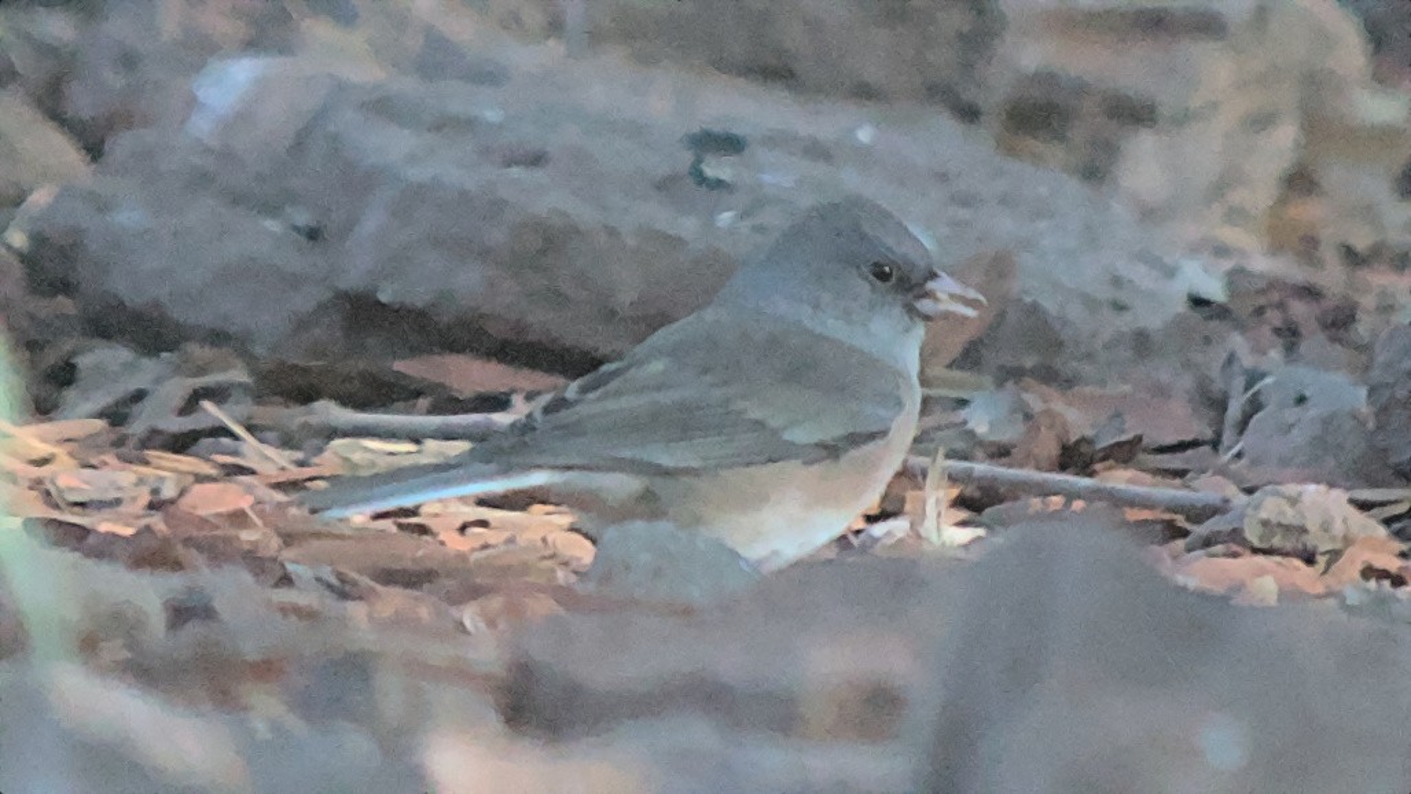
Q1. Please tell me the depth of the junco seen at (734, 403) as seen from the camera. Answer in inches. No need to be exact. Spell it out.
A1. Sixteen inches

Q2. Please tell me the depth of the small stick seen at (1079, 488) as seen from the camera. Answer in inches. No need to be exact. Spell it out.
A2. Seventeen inches

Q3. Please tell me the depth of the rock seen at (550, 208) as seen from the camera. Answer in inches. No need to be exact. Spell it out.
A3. Twenty inches

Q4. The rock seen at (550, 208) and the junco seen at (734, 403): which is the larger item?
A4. The rock

